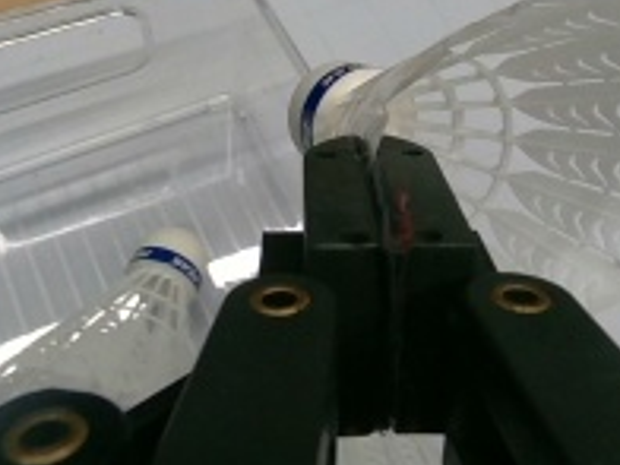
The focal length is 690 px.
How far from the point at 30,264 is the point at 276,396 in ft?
0.73

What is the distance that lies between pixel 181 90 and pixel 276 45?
3.46 inches

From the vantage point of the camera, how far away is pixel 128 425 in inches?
2.55

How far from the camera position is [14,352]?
246mm

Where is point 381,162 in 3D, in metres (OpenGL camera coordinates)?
(0.012, 0.012, -0.119)

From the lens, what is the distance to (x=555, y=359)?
0.07 metres

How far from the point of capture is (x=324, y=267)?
8.9cm

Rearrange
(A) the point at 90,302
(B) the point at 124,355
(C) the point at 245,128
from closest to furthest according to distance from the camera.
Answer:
1. (B) the point at 124,355
2. (A) the point at 90,302
3. (C) the point at 245,128

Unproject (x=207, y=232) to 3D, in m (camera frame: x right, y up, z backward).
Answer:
(-0.040, 0.000, -0.272)

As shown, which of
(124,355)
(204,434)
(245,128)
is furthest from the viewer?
(245,128)

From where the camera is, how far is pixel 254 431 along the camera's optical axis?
0.06 meters

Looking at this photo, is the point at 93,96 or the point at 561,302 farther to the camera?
the point at 93,96

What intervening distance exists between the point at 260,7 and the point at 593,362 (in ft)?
0.61

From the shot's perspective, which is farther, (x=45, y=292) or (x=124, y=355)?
(x=45, y=292)

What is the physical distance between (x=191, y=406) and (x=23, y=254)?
0.727 ft

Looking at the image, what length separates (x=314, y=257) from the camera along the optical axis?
0.294ft

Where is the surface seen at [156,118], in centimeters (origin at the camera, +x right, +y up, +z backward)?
(-6.5, 4.8, -29.2)

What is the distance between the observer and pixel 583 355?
0.07 metres

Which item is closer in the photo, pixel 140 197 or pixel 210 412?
pixel 210 412

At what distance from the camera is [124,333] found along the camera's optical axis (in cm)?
21.5

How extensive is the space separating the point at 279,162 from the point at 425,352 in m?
0.20

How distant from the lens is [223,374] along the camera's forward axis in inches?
2.69

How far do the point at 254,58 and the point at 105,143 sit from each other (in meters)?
0.08
